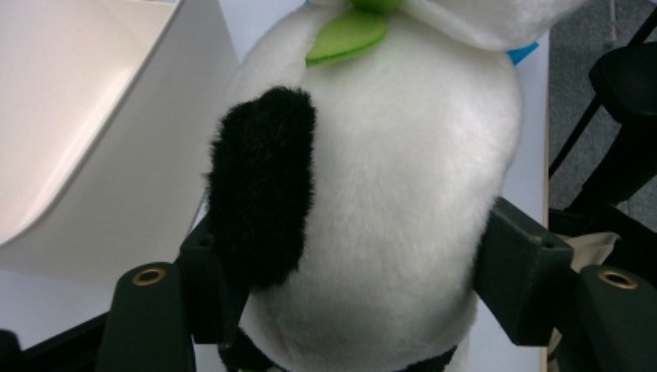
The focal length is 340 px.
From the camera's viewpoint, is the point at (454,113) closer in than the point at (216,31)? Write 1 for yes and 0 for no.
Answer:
1
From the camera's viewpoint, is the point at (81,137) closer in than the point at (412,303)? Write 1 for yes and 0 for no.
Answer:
0
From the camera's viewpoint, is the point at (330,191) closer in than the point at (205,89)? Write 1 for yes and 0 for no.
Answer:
1
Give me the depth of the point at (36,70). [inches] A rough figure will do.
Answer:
12 inches.
